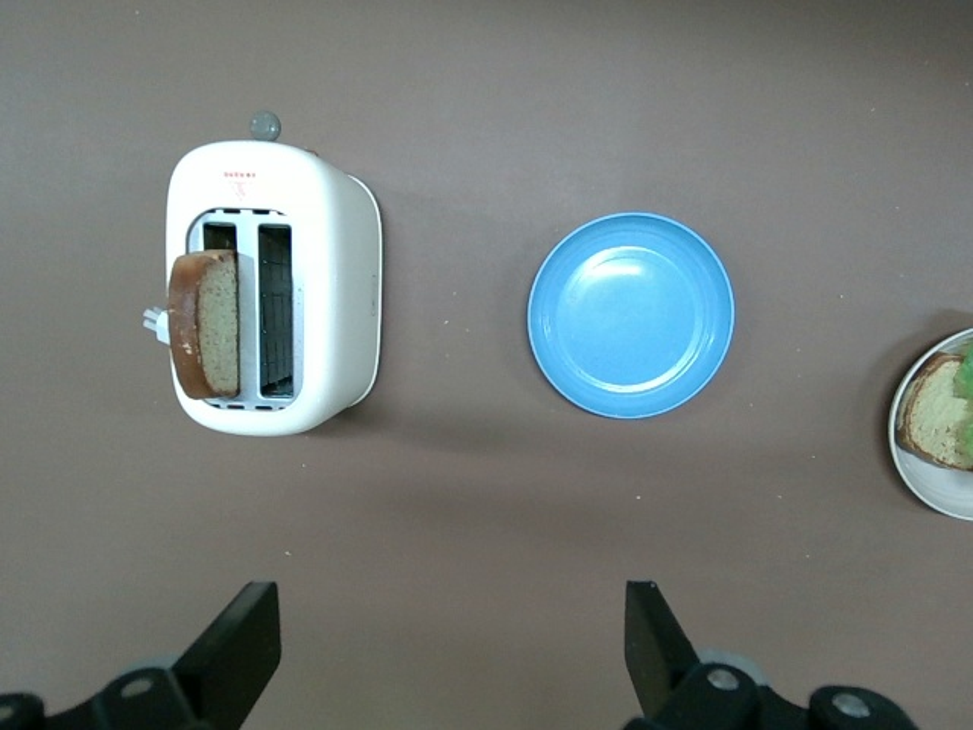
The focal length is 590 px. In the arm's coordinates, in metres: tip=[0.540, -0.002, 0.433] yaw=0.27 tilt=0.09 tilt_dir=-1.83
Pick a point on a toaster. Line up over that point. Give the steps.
Toaster: at (298, 221)
Going straight down, the gripper lands at: (500, 362)
Gap right in the picture ≈ -0.141 m
Gap up in the picture ≈ 0.129 m
Picture right, in the arm's axes = (cos(yaw), sin(yaw)) = (cos(0.27), sin(0.27)) = (0.964, 0.267)
Picture up, in the arm's axes = (-sin(yaw), cos(yaw)) = (-0.267, 0.964)
Move = gap right * picture right + gap up * picture up = -0.141 * (0.964, 0.267) + 0.129 * (-0.267, 0.964) = (-0.170, 0.087) m
Goal = tip + move = (0.540, -0.002) + (-0.170, 0.087) = (0.370, 0.085) m
Length of the move = sqrt((-0.170)^2 + 0.087^2) = 0.191 m
Lined up already (within 0.02 m)? 0.191 >= 0.02, so no
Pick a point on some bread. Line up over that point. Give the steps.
Bread: at (204, 311)
Going straight down, the gripper lands at: (500, 362)
Gap right in the picture ≈ -0.190 m
Gap up in the picture ≈ 0.068 m
Picture right, in the arm's axes = (cos(yaw), sin(yaw)) = (cos(0.27), sin(0.27)) = (0.964, 0.267)
Picture up, in the arm's axes = (-sin(yaw), cos(yaw)) = (-0.267, 0.964)
Move = gap right * picture right + gap up * picture up = -0.190 * (0.964, 0.267) + 0.068 * (-0.267, 0.964) = (-0.201, 0.015) m
Goal = tip + move = (0.540, -0.002) + (-0.201, 0.015) = (0.339, 0.013) m
Length of the move = sqrt((-0.201)^2 + 0.015^2) = 0.202 m
Lined up already (within 0.02 m)? 0.202 >= 0.02, so no
